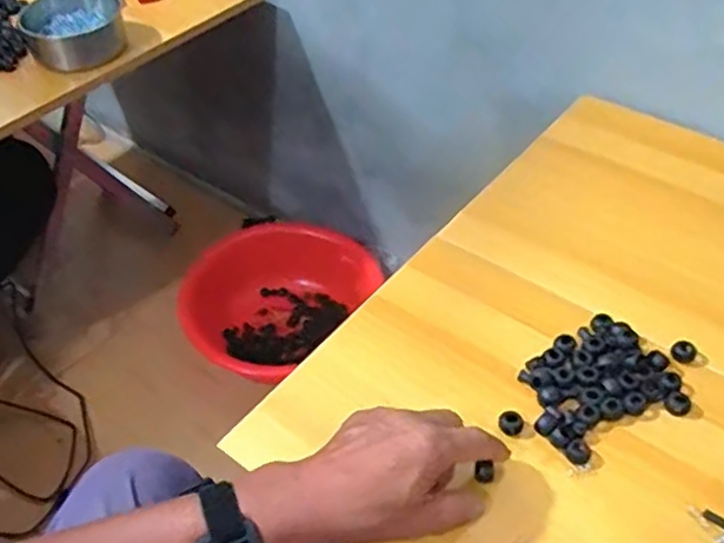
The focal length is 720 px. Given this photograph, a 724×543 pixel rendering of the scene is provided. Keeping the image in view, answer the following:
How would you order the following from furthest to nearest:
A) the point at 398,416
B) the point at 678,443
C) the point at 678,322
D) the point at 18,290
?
1. the point at 18,290
2. the point at 678,322
3. the point at 678,443
4. the point at 398,416

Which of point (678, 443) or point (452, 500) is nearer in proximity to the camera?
point (452, 500)

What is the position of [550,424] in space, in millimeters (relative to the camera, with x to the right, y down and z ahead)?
(131, 109, 527)

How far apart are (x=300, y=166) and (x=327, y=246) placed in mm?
162

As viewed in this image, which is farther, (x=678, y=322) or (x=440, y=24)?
(x=440, y=24)

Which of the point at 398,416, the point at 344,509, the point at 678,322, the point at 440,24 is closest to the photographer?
the point at 344,509

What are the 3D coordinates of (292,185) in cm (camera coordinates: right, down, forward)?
(-13.5, -16.1, 136.2)

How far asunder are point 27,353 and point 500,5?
90.8 cm

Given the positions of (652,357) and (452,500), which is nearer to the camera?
(452,500)

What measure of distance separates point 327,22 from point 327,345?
63.0 cm

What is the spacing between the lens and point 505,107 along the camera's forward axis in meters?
0.939

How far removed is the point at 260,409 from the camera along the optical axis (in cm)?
54.2

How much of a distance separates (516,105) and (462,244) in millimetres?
332

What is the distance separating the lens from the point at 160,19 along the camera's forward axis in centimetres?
100.8

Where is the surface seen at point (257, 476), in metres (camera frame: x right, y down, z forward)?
(-0.065, 0.125, 0.431)

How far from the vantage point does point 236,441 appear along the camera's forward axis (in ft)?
1.735

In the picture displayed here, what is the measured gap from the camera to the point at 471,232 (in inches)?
26.64

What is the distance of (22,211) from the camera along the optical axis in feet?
3.283

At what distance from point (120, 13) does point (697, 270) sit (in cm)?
73.7

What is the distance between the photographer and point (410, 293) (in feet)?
2.067

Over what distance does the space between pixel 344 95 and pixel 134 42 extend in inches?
13.18

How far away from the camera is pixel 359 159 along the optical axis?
3.882 feet

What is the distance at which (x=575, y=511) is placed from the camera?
0.496 meters
